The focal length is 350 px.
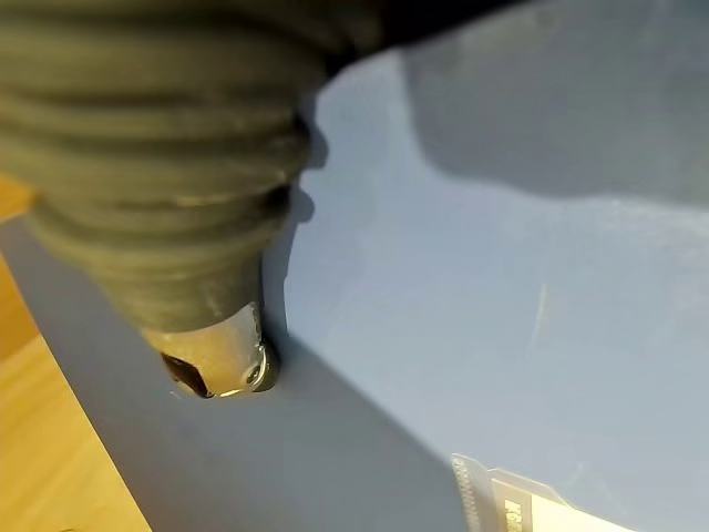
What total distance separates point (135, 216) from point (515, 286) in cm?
8.0

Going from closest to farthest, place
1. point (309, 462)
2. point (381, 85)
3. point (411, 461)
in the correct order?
point (381, 85)
point (411, 461)
point (309, 462)

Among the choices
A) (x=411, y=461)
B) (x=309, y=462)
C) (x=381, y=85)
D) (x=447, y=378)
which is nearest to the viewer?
(x=381, y=85)

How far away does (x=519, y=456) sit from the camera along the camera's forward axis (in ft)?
0.282

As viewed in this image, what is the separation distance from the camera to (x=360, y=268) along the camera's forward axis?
0.265 ft

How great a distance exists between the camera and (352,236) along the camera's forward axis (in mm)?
79

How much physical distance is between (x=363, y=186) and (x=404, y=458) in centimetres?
8.4

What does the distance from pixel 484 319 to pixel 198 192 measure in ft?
0.212

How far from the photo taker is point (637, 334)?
62mm

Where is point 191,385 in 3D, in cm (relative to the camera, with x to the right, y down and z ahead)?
(-4.4, 3.1, 10.5)

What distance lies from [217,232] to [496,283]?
0.206 feet

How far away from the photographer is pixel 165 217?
7.6cm

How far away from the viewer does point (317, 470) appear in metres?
0.142

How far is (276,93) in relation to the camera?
0.061m

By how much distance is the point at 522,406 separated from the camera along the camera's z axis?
0.078 m

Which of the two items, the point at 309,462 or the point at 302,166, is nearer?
the point at 302,166

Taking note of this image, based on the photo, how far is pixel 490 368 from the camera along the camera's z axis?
7.8 cm

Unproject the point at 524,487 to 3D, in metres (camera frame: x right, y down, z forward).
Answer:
(0.048, 0.053, 0.089)

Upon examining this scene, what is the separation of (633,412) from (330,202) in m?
0.075

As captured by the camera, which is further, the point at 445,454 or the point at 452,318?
the point at 445,454

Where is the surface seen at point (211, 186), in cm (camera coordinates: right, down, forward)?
(-2.5, -1.9, 6.9)

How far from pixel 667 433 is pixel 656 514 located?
0.081 ft

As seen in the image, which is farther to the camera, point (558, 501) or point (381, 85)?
point (558, 501)
